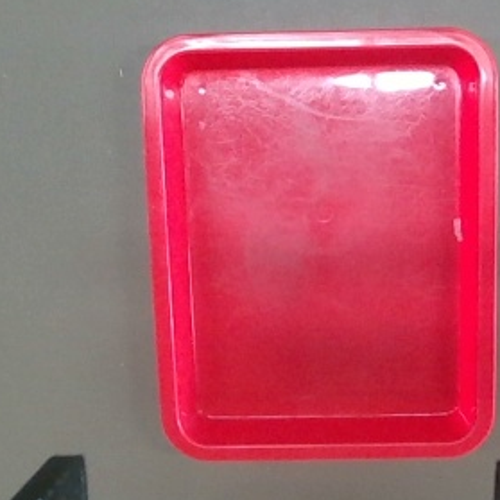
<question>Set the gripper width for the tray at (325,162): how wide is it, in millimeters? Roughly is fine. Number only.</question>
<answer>265</answer>
